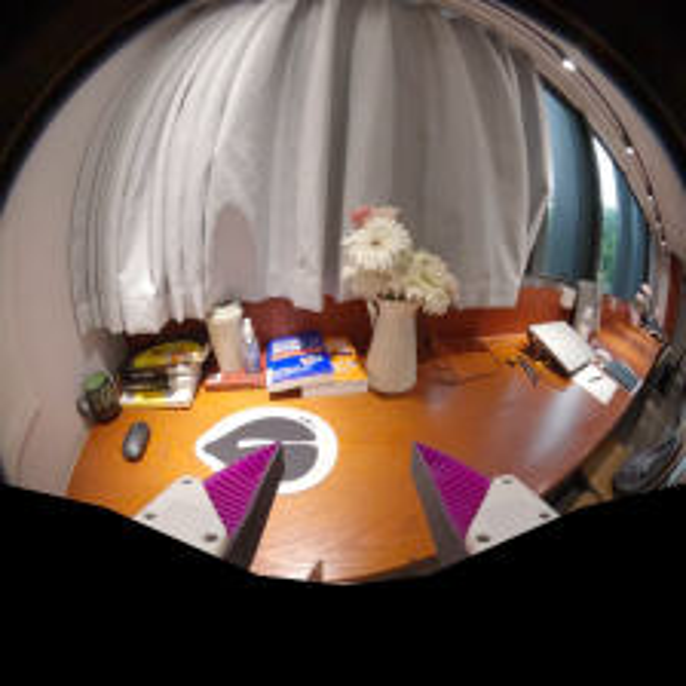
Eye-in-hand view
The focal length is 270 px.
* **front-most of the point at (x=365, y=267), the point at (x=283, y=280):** point at (x=365, y=267)
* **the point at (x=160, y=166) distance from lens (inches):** 12.7
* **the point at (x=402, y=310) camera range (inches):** 21.0
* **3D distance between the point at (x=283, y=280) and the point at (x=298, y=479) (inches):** 18.1
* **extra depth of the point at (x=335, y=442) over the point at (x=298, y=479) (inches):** 3.0
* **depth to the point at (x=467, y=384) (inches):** 25.0
